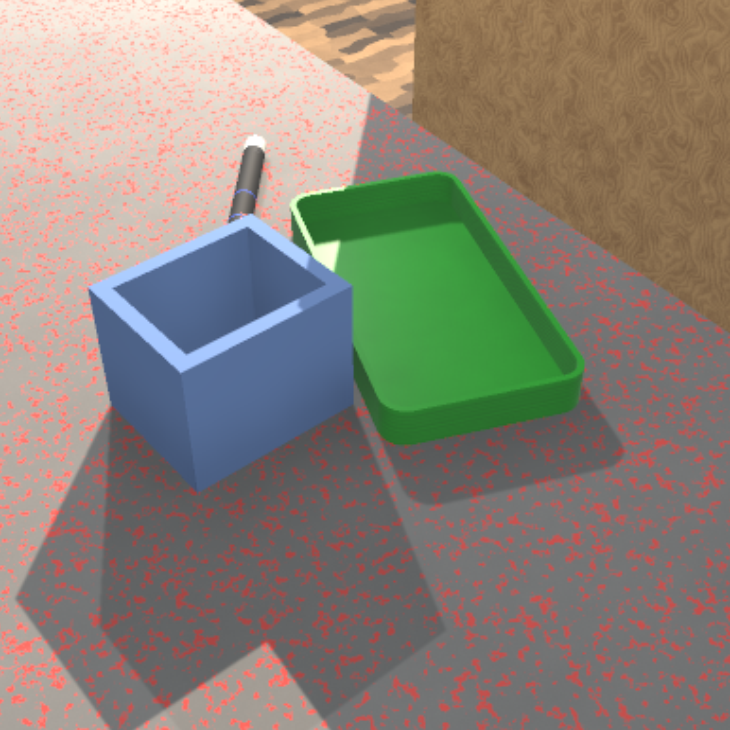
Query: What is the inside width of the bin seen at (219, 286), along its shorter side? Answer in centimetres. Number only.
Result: 5.1
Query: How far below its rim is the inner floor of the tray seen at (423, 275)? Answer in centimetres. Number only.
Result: 1.6
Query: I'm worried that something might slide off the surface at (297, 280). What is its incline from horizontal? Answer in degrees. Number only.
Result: 90
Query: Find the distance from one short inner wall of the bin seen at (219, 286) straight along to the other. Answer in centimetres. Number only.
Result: 6.4
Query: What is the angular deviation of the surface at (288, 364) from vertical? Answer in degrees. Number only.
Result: 0
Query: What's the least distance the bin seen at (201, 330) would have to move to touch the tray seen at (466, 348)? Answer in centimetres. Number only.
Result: 0.5
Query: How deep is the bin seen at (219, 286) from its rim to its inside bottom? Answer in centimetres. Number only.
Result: 5.4
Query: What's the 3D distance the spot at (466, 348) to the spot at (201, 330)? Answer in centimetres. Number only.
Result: 11.3
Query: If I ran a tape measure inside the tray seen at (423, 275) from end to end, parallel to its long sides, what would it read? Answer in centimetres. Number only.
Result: 15.8
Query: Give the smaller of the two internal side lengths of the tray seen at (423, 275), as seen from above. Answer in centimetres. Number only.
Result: 8.0
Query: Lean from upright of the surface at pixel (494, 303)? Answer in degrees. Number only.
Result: 90
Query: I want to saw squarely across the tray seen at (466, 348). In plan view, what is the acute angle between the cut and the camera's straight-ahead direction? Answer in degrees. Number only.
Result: 73
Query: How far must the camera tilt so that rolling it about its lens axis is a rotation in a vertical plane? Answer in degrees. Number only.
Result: 41
